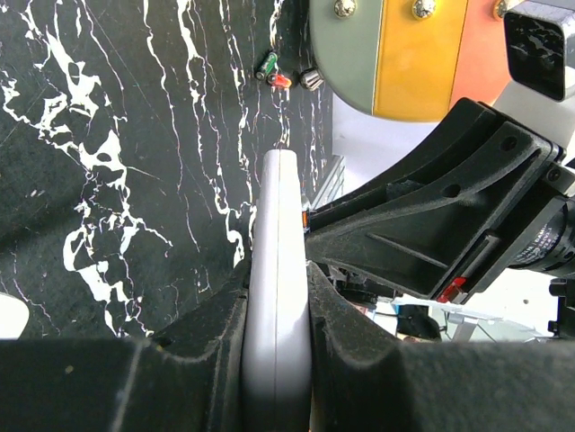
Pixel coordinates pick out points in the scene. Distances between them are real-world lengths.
**Distance of the spot at [415, 203] relative to the spot at [248, 379]? Roughly is fine. Spell it out.**
One hundred thirty-three millimetres.

**What is the true 3D distance from the spot at [84, 186] to the spot at [397, 193]? Roughly is fine. Spell it out.**
One hundred sixty millimetres.

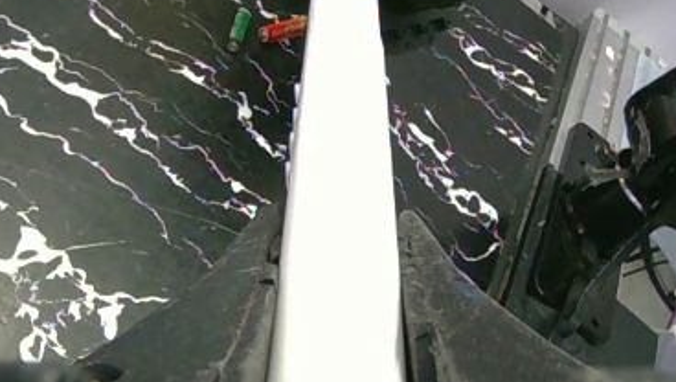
**Distance of the spot at [618, 186] relative to the spot at [333, 292]? Roughly is fine. Spell it out.**
Five hundred one millimetres.

**What is the true 3D distance from the spot at [85, 230] to the spot at [585, 13]? Roughly is fine. Spell it out.**
Five hundred eighty-four millimetres.

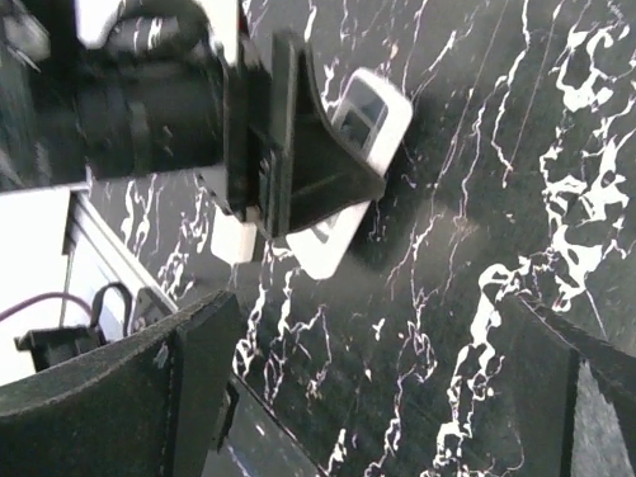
**Distance of the spot at [61, 278] relative to the spot at [31, 123]? Roughly is fine. Spell it out.**
Six hundred fifty-six millimetres.

**What is the true 3D distance from the spot at [598, 373] to the spot at [108, 133]? Roughly is fine. Spell it out.**
Two hundred twenty-one millimetres.

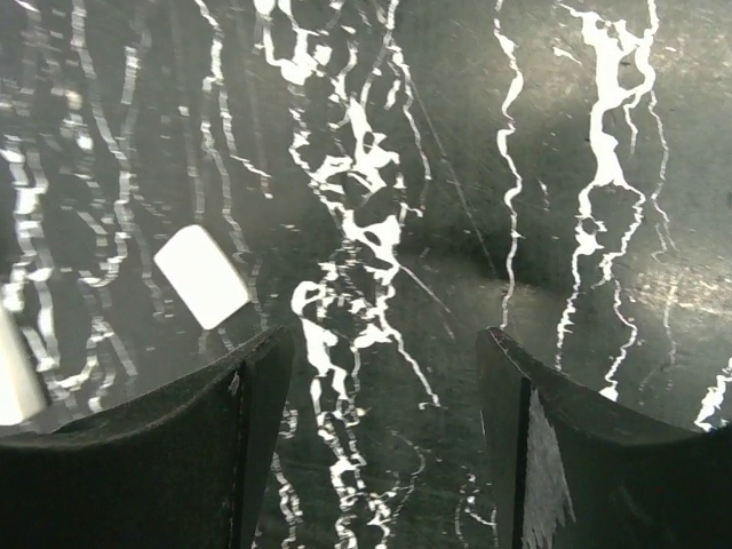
**Distance of the spot at [506, 66] relative to the spot at [357, 110]? Roughly is fine. Spell it out.**
Sixty-five millimetres.

**What is the true 3D distance from the spot at [70, 305] to the spot at [633, 273]? Roughly is fine. Spell it out.**
Three hundred nineteen millimetres.

